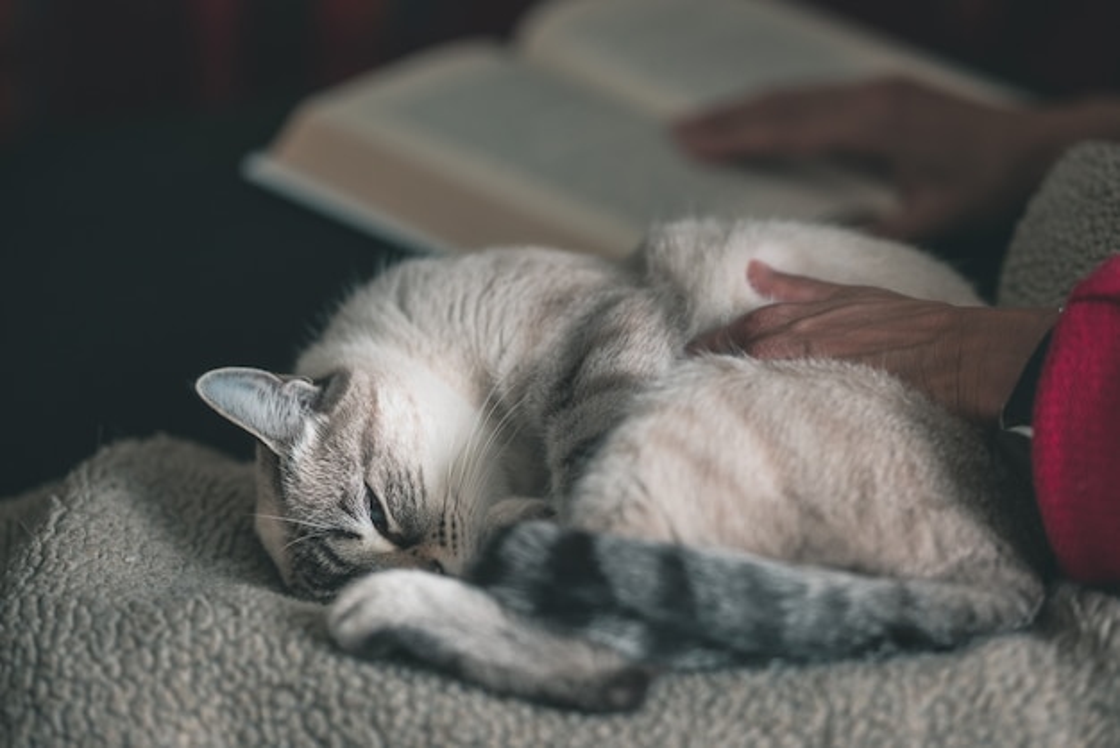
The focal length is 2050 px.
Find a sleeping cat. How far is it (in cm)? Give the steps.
Pixel: (627, 471)
Endpoints: (197, 385), (1027, 521)
Size in pixels = √((1027 − 197)² + (521 − 385)²) = 841 px
Real size ≈ 35.0 cm
Depth = focal length × real size ÷ size in pixels = 2050 × 35.0 ÷ 841 = 85.3 cm
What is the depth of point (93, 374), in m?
1.180
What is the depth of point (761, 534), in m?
0.831
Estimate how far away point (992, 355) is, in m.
0.897
